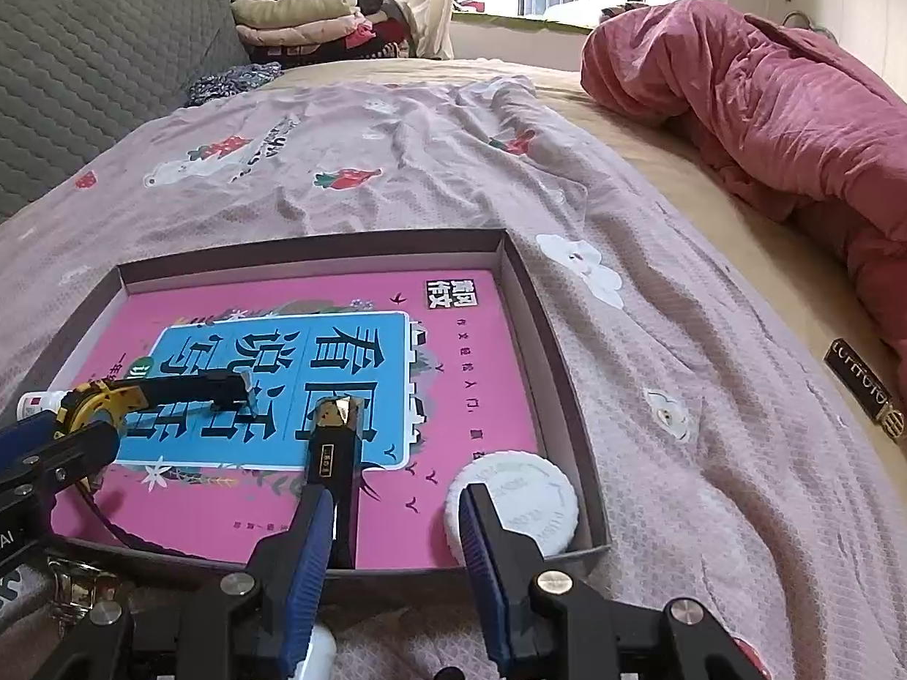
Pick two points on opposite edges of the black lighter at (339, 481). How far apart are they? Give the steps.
Physical size ≈ 2.0 cm
Edges: (307, 481), (358, 482)
Apparent size = √((358 − 307)² + (482 − 481)²) = 51 px
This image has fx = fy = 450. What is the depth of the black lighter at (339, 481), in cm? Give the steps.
Depth = focal length × physical size ÷ apparent size = 450 × 2.0 ÷ 51 = 17.6 cm
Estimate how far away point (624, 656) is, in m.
0.06
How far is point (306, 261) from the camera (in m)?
0.30
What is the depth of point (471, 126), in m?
0.58
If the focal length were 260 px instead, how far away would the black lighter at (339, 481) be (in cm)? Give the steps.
Depth = focal length × physical size ÷ apparent size = 260 × 2.0 ÷ 51 = 10.2 cm
